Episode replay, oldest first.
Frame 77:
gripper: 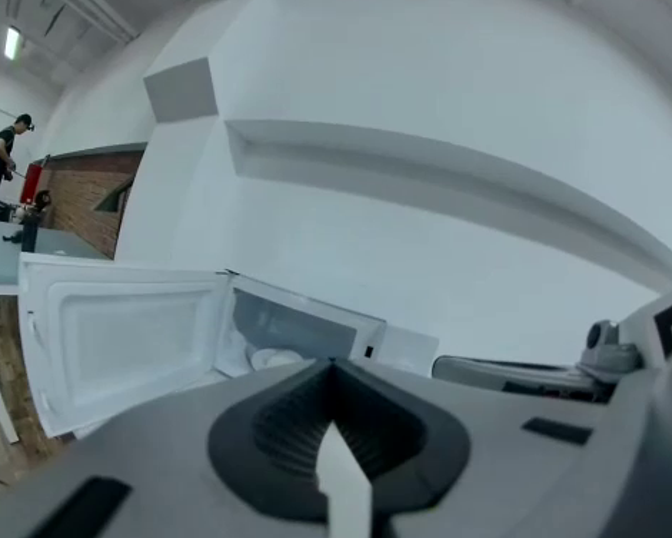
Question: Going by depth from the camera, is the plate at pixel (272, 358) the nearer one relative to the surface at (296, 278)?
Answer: Yes.

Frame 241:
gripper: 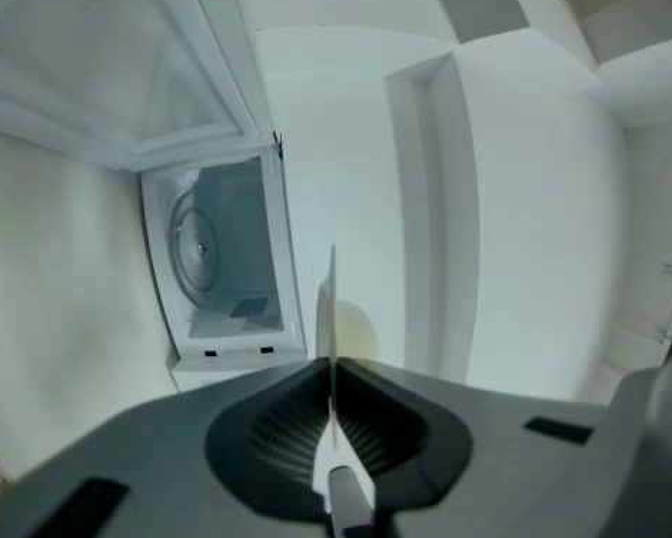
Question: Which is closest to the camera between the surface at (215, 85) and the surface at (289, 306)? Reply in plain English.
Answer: Of the surface at (215, 85) and the surface at (289, 306), the shallower in depth is the surface at (215, 85).

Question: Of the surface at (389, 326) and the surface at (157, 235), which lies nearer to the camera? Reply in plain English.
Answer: Out of the surface at (389, 326) and the surface at (157, 235), closest to the camera is the surface at (157, 235).

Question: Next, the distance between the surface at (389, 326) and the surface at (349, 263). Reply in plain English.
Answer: The distance of the surface at (389, 326) from the surface at (349, 263) is about 26.1 cm.

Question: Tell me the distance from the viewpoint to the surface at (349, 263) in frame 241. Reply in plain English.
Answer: The surface at (349, 263) in frame 241 is at a depth of 62.8 cm.

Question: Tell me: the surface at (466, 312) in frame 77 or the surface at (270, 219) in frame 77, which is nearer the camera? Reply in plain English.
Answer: Depth-wise, of the surface at (466, 312) in frame 77 and the surface at (270, 219) in frame 77, the nearer is the surface at (466, 312) in frame 77.

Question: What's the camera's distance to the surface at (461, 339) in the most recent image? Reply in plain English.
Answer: The image puts the surface at (461, 339) in the most recent image at a depth of 62.7 cm.

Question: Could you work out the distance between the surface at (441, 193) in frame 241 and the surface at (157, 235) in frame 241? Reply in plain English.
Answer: The vector from the surface at (441, 193) in frame 241 to the surface at (157, 235) in frame 241 has a length of 73.1 cm.

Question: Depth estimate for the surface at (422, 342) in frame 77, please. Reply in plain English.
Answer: Seen from the camera, the surface at (422, 342) in frame 77 lies at a depth of 34.1 cm.

